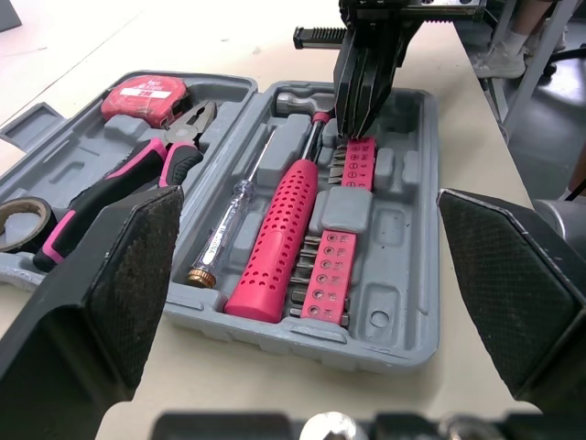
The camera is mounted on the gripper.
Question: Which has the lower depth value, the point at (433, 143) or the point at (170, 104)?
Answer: The point at (433, 143) is nearer.

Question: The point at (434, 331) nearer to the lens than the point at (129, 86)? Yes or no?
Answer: yes

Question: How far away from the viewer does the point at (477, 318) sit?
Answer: I'd estimate 8 cm.

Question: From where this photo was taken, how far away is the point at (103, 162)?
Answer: Approximately 24 cm.

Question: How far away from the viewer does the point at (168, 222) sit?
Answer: Roughly 9 cm from the viewpoint.

